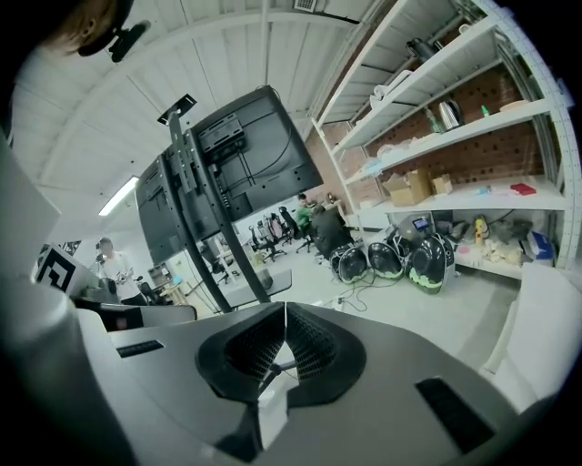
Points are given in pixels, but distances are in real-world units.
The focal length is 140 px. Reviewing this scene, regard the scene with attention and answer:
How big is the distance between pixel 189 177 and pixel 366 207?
1.71 metres

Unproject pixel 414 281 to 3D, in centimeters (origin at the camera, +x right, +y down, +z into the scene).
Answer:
(99.4, 38.4, 83.8)

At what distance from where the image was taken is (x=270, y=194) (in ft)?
1.87

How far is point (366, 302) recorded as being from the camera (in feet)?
3.30

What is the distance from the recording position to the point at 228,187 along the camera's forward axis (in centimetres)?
60.7

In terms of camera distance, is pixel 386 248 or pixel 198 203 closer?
pixel 198 203

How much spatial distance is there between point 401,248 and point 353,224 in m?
1.93

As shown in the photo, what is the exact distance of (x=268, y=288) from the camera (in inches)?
26.82

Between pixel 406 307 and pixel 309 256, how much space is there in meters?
1.97

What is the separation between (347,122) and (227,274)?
4.18 metres

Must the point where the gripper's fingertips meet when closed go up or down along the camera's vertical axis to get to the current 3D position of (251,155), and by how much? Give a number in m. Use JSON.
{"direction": "up", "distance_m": 0.419}

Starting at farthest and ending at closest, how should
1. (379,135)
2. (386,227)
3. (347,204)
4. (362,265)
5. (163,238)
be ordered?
1. (347,204)
2. (386,227)
3. (379,135)
4. (362,265)
5. (163,238)

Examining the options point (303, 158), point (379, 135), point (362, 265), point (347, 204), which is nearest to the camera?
point (303, 158)

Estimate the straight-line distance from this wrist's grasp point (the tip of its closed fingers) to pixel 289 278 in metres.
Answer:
0.62

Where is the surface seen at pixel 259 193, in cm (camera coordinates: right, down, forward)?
(-12.4, -17.1, 57.3)

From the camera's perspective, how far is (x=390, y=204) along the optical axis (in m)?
1.27

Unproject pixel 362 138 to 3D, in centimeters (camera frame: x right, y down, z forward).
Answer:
(89.7, -114.9, 137.3)

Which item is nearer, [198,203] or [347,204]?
[198,203]

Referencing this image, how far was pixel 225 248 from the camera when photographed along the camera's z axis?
2861 millimetres

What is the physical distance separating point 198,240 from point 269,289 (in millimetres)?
439

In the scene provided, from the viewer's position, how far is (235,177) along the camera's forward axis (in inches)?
23.72

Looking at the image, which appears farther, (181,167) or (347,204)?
(347,204)

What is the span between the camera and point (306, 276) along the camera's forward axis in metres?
1.94

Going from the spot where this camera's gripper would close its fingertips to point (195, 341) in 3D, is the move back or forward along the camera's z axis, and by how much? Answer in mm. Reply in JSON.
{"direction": "back", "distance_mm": 60}

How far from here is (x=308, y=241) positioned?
10.292ft

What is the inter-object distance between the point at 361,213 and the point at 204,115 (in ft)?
8.87

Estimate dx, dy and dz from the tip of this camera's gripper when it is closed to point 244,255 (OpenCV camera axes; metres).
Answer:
(-0.178, 0.039, 0.451)
